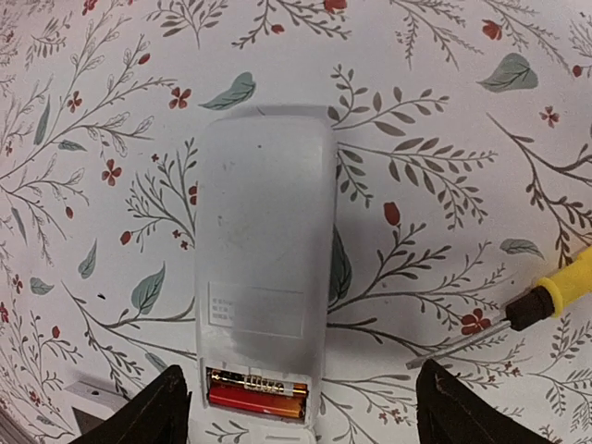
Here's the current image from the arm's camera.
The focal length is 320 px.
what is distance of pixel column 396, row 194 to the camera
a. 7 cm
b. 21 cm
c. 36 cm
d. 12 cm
d. 12 cm

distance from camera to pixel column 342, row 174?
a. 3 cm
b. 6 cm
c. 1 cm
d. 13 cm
d. 13 cm

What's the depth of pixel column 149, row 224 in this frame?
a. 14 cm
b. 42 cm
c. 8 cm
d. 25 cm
a. 14 cm

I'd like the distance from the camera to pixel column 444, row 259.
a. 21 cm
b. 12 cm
b. 12 cm

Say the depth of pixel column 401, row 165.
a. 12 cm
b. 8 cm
a. 12 cm

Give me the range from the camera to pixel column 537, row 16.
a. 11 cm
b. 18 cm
a. 11 cm

